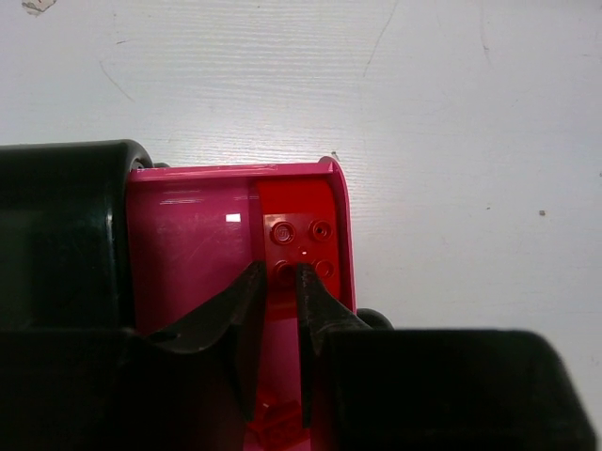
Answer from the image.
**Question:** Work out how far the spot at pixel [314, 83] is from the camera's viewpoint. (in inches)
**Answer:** 12.5 inches

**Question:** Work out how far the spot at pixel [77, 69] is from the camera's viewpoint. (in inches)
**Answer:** 11.6 inches

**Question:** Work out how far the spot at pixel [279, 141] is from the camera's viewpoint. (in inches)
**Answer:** 12.4 inches

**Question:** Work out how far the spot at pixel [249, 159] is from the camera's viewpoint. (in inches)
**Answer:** 12.3 inches

